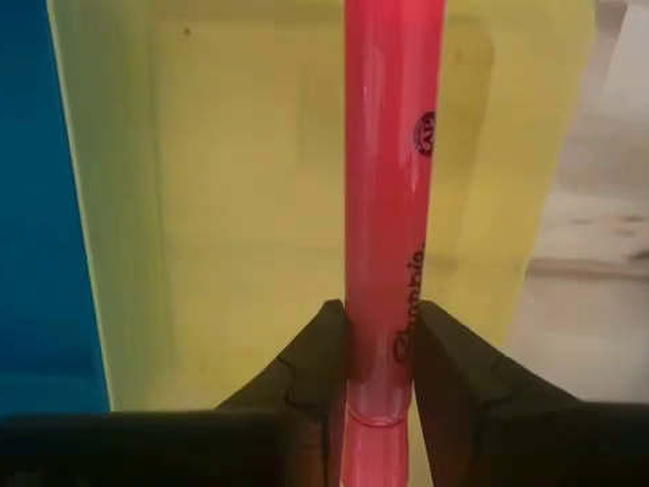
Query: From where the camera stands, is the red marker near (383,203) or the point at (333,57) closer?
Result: the red marker near (383,203)
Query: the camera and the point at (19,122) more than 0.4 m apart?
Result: No
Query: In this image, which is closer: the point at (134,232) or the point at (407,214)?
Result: The point at (407,214), it seems.
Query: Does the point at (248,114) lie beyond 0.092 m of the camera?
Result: Yes
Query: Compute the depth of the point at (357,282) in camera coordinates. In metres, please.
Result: 0.091 m or so.
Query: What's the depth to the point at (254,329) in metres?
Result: I'd say 0.278 m.
